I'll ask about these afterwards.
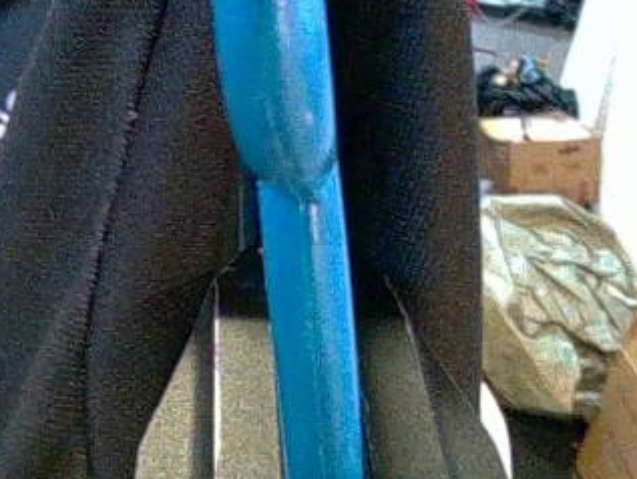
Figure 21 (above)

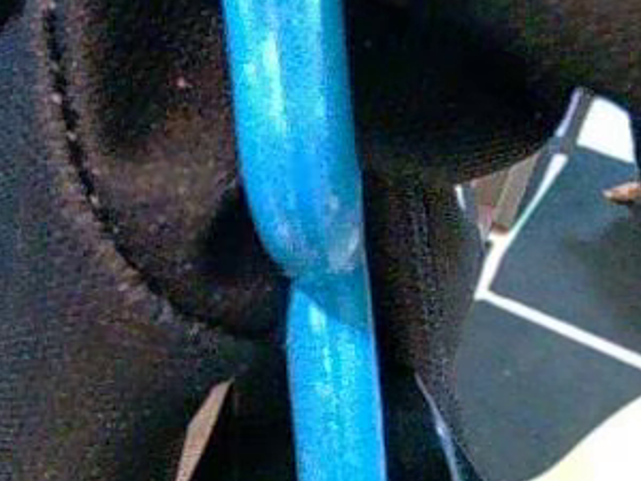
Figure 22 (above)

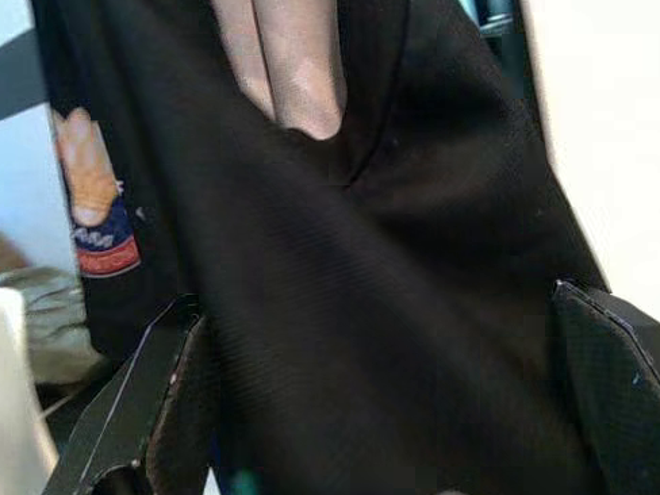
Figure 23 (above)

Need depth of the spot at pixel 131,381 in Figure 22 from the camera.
6.6 cm.
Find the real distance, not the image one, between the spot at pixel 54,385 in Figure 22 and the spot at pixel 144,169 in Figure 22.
I get 2.0 cm.
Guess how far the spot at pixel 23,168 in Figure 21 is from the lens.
Roughly 10.2 cm.
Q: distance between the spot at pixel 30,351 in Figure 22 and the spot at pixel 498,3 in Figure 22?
Approximately 4.4 cm.
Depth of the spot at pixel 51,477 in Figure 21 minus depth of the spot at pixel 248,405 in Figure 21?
2.9 cm.
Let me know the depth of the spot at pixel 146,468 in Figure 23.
7.0 cm.
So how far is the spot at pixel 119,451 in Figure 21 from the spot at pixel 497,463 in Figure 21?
Somewhere around 4.9 cm.
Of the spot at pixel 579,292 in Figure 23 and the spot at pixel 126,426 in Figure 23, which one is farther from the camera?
Looks like the spot at pixel 579,292 in Figure 23.
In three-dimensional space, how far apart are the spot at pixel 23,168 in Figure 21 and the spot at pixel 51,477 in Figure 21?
Estimated: 3.9 cm.
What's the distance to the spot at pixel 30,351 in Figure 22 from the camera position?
Maybe 6.8 cm.
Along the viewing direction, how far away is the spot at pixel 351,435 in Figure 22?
It's roughly 6.1 cm from the lens.
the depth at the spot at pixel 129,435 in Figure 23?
Close to 7.2 cm.
